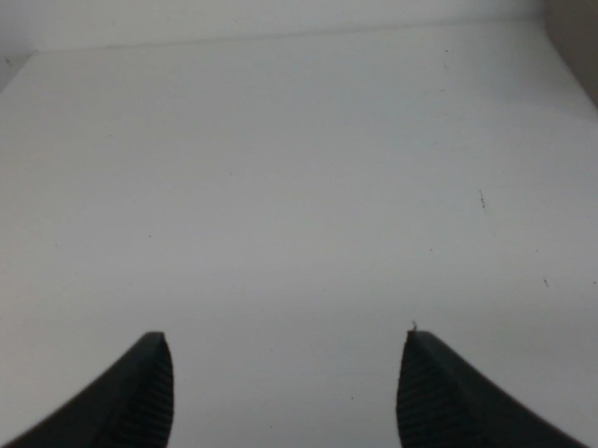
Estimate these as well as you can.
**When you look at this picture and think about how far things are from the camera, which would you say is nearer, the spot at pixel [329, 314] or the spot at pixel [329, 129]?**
the spot at pixel [329, 314]

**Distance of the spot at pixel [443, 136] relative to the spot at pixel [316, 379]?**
21.6 cm

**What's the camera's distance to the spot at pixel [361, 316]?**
28.3 cm

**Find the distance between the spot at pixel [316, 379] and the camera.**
25.6 cm

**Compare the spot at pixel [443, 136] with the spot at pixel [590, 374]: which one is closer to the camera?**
the spot at pixel [590, 374]

